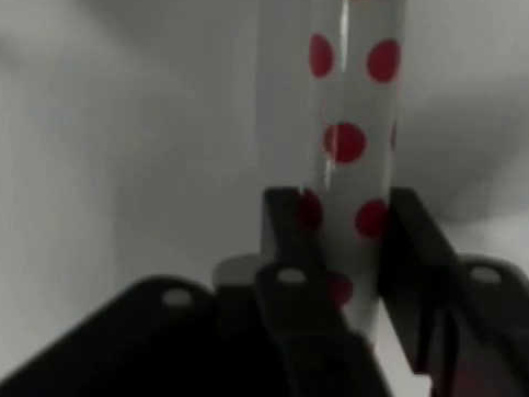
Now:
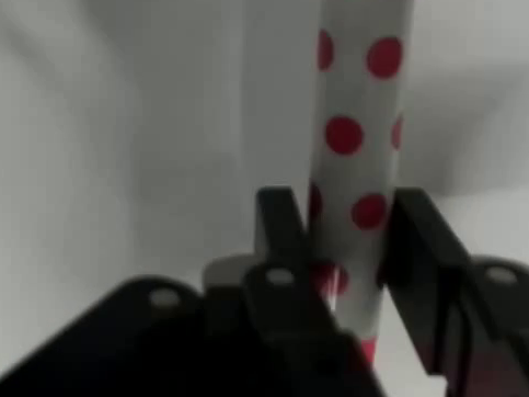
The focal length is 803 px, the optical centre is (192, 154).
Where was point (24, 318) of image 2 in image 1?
out of view
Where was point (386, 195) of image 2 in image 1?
on the gripper
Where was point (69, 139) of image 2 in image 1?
out of view
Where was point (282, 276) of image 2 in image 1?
on the gripper
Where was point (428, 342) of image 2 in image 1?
on the gripper
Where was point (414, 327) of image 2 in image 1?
on the gripper
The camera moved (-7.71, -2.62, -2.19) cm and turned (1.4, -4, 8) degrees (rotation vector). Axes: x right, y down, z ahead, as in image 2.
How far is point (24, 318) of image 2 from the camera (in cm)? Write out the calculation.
Match in image 1: out of view, so can't triangulate
Estimated depth: about 21.5 cm
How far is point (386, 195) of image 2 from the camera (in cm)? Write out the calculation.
Match in image 1: it moves with the camera, so can't triangulate
Estimated depth: about 15.6 cm
